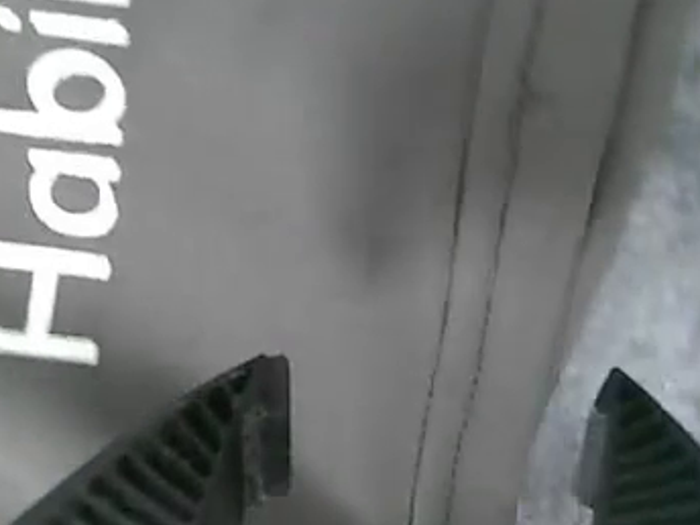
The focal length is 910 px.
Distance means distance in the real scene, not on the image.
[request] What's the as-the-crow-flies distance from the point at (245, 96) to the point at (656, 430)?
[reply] 7.4 centimeters
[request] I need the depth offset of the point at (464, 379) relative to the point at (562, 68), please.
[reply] It's 2.8 centimeters farther away.
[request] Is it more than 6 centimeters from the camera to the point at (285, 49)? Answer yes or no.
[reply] Yes
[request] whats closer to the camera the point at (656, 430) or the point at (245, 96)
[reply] The point at (656, 430) is closer to the camera.
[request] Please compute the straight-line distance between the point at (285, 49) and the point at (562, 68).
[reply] ~4.0 centimeters
